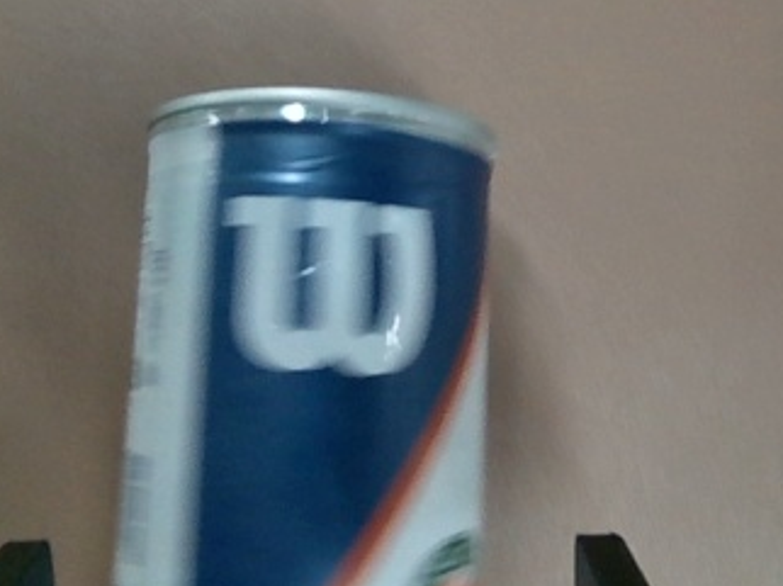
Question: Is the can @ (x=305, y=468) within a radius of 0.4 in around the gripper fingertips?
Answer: no

